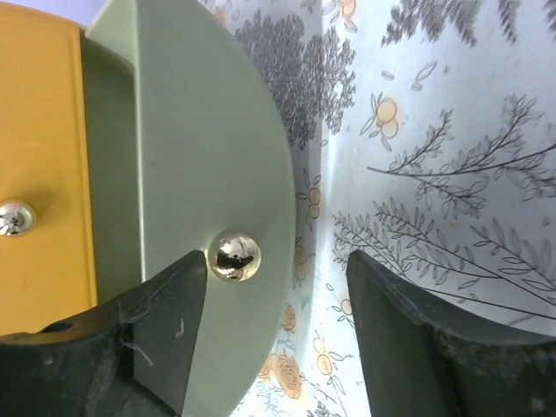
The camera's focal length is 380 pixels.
How far ahead of the fingertips, in the direction they point, is the gold knob at (234, 255)? Use a full sentence.
Depth-wise, along the approach, the gold knob at (234, 255) lies in front of the fingers by 0.6 centimeters.
What's the approach distance from the fingertips to the orange drawer at (3, 130)? Use a full sentence.
Only counting the approach direction, the orange drawer at (3, 130) is forward of the fingertip plane by 8.3 centimeters.
Where does the gold knob at (234, 255) sit laterally compared with the fingertips? Use a full sentence.
The off-center distance of the gold knob at (234, 255) from the gripper centerline is 1.7 centimeters left.
What's the distance between the gripper's fingertips and the green drawer at (201, 156)? Use a full sentence.
The separation between the fingertips and the green drawer at (201, 156) measures 5.0 centimeters.
Lateral offset, tool tip to the orange drawer at (3, 130)? Use a full sentence.
In the left-right direction, the orange drawer at (3, 130) is displaced from the claw by 15.0 centimeters left.
